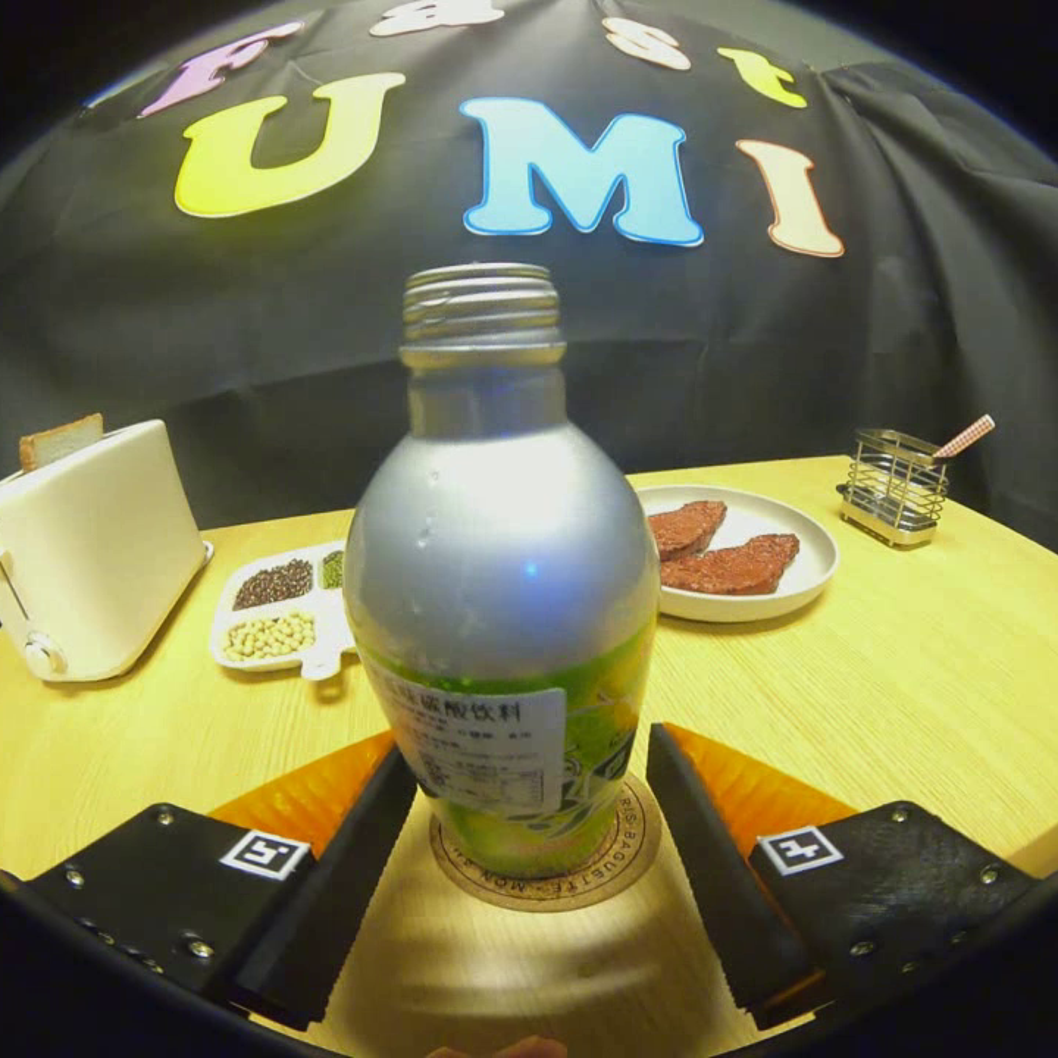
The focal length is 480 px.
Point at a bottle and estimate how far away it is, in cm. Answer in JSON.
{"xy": [497, 548], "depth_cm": 6.9}
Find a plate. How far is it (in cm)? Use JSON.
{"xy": [758, 516], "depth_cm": 39.5}
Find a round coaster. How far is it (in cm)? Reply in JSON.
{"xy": [614, 864], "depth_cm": 12.5}
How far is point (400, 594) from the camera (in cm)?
7.1
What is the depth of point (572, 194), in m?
0.44
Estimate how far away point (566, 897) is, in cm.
11.5
